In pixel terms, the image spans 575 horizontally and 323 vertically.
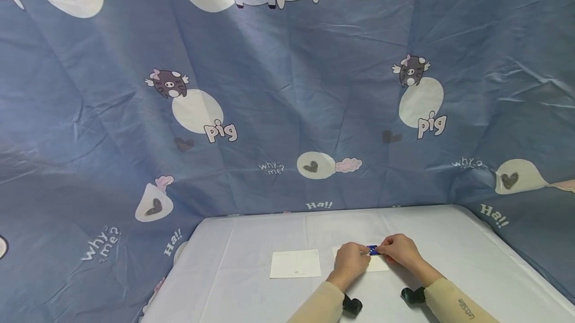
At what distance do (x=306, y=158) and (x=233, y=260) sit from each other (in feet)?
1.360

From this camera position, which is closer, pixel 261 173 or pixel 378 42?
pixel 378 42

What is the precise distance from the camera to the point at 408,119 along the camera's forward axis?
1.850 feet

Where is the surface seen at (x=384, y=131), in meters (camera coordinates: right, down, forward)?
(0.249, -0.090, 0.587)

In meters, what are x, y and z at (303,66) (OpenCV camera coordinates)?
(0.024, -0.255, 0.521)

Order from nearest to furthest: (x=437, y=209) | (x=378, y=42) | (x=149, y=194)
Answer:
1. (x=378, y=42)
2. (x=149, y=194)
3. (x=437, y=209)

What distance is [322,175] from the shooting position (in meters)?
0.702

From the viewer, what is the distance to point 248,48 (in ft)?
1.598

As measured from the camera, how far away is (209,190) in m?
0.745

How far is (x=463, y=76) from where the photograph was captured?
536 millimetres

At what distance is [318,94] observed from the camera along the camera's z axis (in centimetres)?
55.9

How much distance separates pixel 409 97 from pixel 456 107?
0.471ft

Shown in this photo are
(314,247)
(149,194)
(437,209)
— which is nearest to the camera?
(149,194)

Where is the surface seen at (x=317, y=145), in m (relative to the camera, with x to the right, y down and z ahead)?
(0.074, -0.053, 0.641)

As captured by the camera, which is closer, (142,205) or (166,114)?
(142,205)

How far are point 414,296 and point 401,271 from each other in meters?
0.083

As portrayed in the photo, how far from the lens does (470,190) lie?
695 millimetres

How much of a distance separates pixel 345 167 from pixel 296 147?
17.0 centimetres

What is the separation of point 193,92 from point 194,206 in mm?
435

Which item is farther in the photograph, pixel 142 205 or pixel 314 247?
pixel 314 247

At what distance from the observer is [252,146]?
2.169 ft

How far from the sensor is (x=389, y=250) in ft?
1.935

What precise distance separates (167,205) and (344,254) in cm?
50.6
